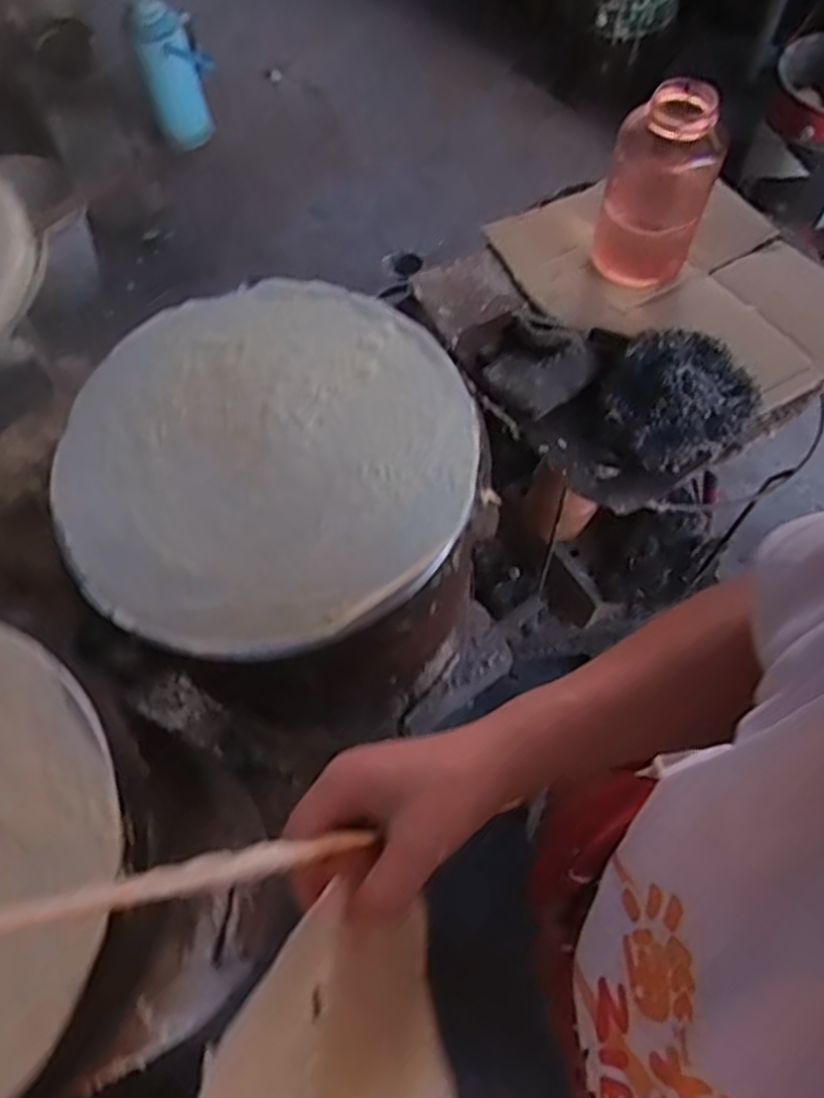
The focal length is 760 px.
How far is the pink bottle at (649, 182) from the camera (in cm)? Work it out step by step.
Edge pixels: (687, 78), (636, 289)
Actual size ≈ 24.5 cm
Size in the image = sqrt((687 - 636)^2 + (289 - 78)^2) = 217 px
Distance from the camera = focal length * actual size / size in the image = 760 * 24.5 / 217 = 85.8 cm
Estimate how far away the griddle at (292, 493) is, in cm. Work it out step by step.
Edge pixels: (50, 468), (477, 468)
Actual size ≈ 38.1 cm
Size in the image = 477 - 50 = 427 px
Distance from the camera = focal length * actual size / size in the image = 760 * 38.1 / 427 = 67.8 cm
